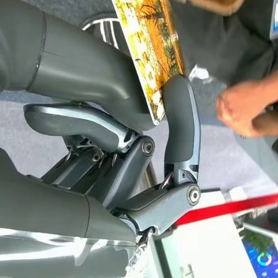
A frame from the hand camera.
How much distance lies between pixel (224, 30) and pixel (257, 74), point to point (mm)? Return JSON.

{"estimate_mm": 124}

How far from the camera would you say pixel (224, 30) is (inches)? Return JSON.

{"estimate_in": 21.1}

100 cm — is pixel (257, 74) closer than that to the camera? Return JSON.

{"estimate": true}

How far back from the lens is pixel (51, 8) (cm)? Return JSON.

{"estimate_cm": 110.9}

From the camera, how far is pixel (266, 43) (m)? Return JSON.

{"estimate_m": 0.541}

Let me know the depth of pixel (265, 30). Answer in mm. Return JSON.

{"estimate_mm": 532}

